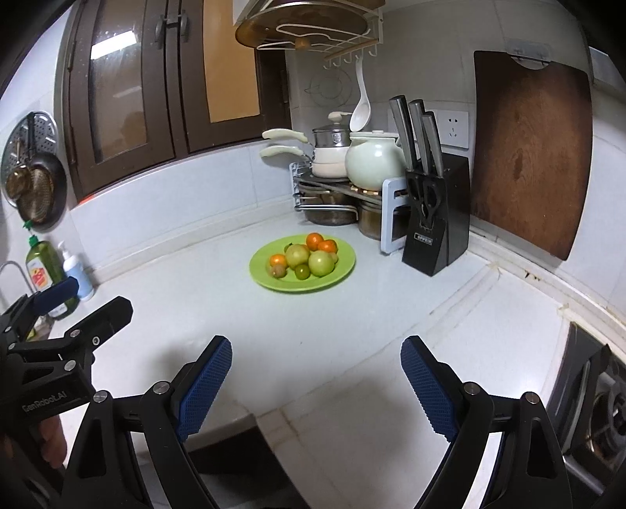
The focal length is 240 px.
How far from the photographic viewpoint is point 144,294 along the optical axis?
45.8 cm

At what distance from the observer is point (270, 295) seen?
430mm

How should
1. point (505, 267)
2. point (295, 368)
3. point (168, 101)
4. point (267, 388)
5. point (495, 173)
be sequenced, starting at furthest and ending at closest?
1. point (168, 101)
2. point (505, 267)
3. point (495, 173)
4. point (295, 368)
5. point (267, 388)

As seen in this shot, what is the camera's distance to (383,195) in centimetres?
43.6

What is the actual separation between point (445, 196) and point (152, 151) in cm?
75.4

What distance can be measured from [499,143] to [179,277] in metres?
0.76

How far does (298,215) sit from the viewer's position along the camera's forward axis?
76.1 cm

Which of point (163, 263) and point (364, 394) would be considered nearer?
point (364, 394)

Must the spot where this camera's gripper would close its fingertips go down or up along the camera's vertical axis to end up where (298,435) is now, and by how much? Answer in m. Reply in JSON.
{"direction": "down", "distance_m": 0.145}

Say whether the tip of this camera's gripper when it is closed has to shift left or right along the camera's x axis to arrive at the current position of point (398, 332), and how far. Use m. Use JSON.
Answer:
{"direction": "right", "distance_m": 0.119}

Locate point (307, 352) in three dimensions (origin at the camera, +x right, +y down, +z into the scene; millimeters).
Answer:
(-12, 115, 320)

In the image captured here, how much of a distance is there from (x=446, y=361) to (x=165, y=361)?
41.4 centimetres

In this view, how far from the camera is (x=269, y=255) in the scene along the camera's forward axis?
0.53 m

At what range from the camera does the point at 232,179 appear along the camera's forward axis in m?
0.65

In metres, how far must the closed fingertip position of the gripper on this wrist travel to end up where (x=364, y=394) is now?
0.18

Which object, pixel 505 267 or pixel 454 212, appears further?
pixel 505 267

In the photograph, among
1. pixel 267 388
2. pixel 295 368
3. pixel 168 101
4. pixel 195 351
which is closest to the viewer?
pixel 267 388

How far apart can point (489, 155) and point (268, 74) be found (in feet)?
2.28

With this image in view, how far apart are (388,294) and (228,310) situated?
28.3 cm

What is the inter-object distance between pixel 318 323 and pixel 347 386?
11.8cm

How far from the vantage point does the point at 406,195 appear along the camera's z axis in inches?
18.42

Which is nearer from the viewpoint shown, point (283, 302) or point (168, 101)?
point (283, 302)

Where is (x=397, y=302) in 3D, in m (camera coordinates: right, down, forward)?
(0.137, 0.057, 0.388)

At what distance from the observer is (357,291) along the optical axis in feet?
1.39

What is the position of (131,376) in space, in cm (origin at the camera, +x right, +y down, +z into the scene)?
(-29.6, 17.1, 27.3)

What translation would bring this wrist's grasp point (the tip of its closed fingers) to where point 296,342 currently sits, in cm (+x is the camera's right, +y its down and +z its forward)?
(-3.0, 6.9, 20.7)

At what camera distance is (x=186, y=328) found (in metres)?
0.37
